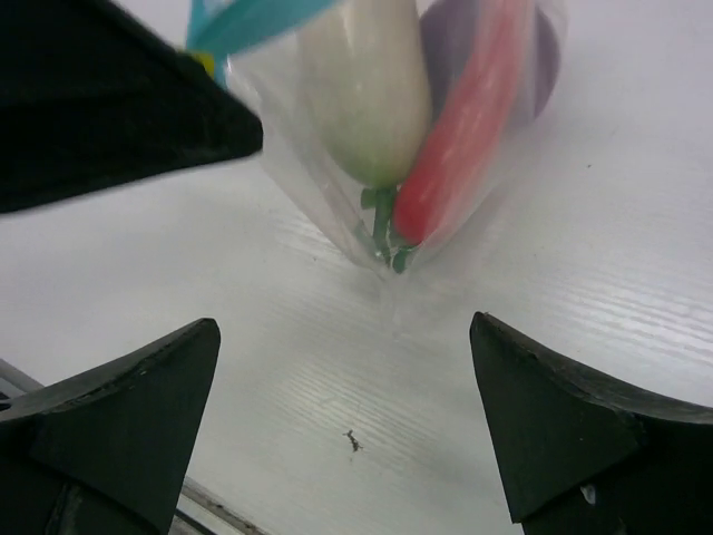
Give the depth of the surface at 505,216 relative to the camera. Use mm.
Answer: About 252 mm
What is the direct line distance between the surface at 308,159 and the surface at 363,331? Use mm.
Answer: About 121 mm
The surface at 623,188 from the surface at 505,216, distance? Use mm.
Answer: About 62 mm
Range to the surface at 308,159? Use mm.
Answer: About 297 mm
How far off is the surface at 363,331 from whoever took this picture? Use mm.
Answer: About 267 mm
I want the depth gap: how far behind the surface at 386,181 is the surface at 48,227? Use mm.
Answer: About 158 mm
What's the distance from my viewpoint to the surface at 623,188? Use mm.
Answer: About 235 mm
